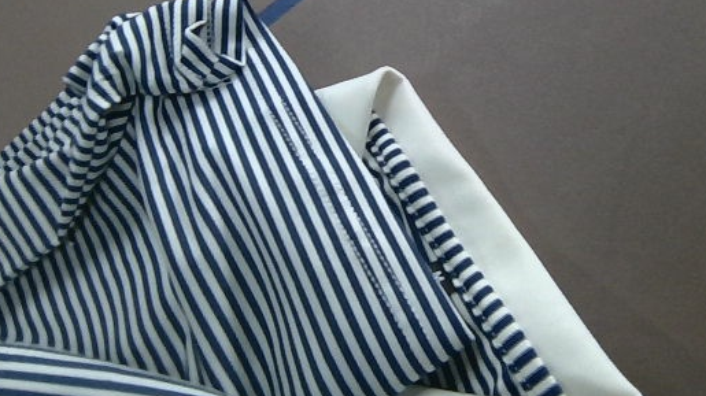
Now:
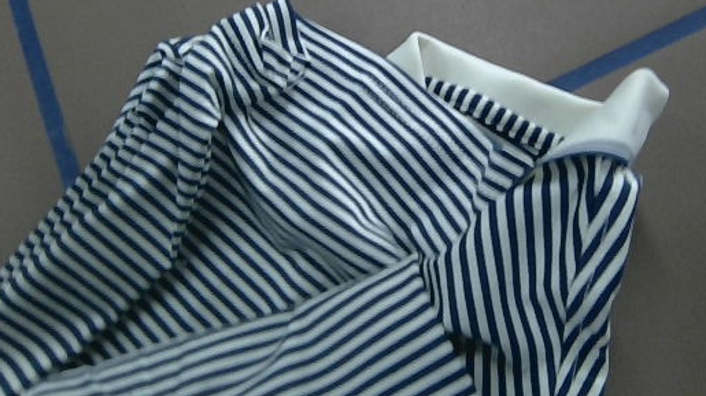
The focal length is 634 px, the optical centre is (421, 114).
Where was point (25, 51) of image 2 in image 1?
out of view
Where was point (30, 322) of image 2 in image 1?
out of view
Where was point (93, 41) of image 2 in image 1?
out of view
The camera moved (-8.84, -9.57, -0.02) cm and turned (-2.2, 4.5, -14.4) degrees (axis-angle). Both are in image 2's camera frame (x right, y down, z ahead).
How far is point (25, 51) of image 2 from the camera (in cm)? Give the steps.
Match in image 1: out of view, so can't triangulate
Depth ≈ 33.6 cm
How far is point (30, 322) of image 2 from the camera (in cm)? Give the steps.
Match in image 1: out of view, so can't triangulate
Depth ≈ 27.0 cm
